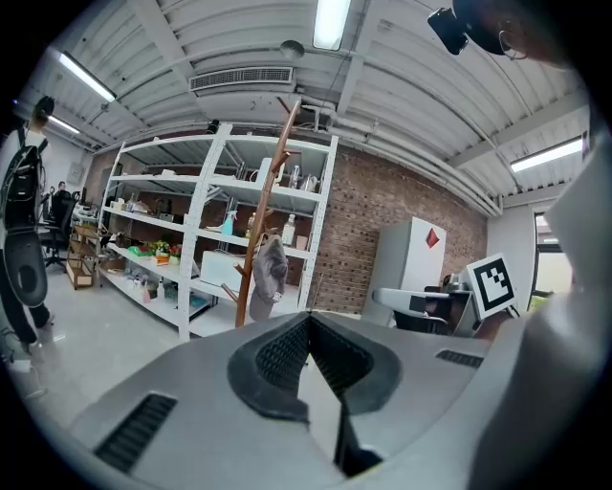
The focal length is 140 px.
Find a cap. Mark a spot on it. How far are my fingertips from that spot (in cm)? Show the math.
Where the fingertips would meet: pixel (316, 309), depth ~ 11.0 cm
Cap: pixel (269, 278), depth ~ 42.5 cm
Ahead = object depth - fingertip depth = 42.5 - 11.0 = 31.5 cm
Right of the fingertips ~ -12.2 cm
Down from the fingertips ~ 5.6 cm
Total distance = sqrt(ahead**2 + right**2 + down**2) = sqrt(31.5**2 + (-12.2)**2 + 5.6**2) = 34.2 cm
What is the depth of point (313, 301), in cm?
161.8
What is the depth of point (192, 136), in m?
0.961
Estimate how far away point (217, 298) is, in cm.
154.5
